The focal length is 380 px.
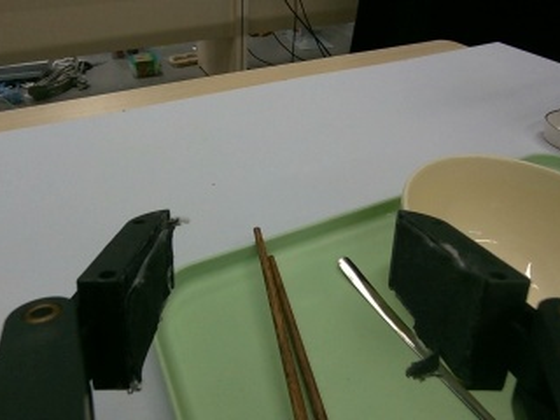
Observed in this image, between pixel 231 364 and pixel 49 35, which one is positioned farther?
pixel 49 35

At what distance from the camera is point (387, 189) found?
0.32 metres

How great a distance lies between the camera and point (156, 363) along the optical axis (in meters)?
0.19

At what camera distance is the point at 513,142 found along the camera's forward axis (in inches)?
15.62

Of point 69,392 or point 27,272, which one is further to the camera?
point 27,272

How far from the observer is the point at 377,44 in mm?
1388

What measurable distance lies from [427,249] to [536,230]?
0.21m

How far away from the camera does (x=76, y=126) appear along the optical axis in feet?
1.19

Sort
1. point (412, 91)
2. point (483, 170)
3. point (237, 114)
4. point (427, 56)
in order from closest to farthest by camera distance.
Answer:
point (483, 170) < point (237, 114) < point (412, 91) < point (427, 56)

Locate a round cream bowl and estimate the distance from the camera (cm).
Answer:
(527, 214), 25.1 cm

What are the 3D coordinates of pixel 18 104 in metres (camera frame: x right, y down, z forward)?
(-1.281, -0.520, 1.740)

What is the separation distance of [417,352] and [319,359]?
0.177 ft

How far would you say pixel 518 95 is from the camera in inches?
18.97

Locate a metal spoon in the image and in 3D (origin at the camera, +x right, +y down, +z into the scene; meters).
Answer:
[389, 319], at (0.063, 0.063, 0.224)

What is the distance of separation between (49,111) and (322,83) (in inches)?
13.05

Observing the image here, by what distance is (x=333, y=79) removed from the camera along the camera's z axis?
0.49 m

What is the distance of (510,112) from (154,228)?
0.47m

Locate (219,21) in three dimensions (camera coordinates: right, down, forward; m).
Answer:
(-0.255, -0.790, 1.562)

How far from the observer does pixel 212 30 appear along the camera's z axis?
1.57 m
